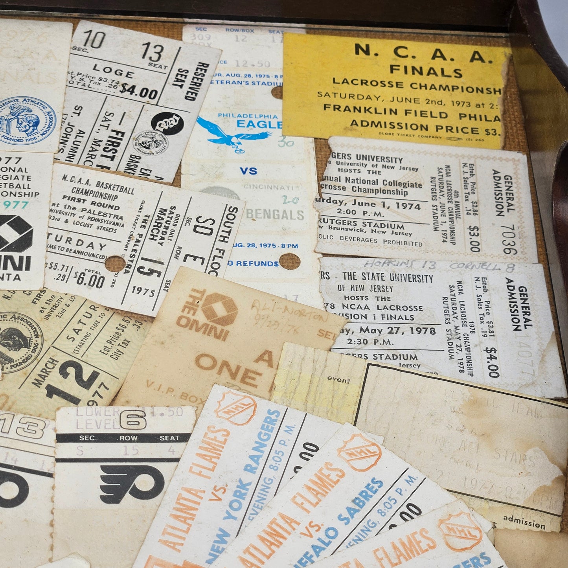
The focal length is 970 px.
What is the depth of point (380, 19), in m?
0.449
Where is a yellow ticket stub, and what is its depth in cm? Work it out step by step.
Position in the image: (393, 90)
Edges: (284, 83), (500, 96)
Apparent size = sqrt((500 - 284)**2 + (96 - 83)**2) = 216 px
True size ~ 9.7 cm
Distance = focal length * true size / apparent size = 970 * 9.7 / 216 = 43.6 cm
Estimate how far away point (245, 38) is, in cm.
44.1
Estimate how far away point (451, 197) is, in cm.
41.5
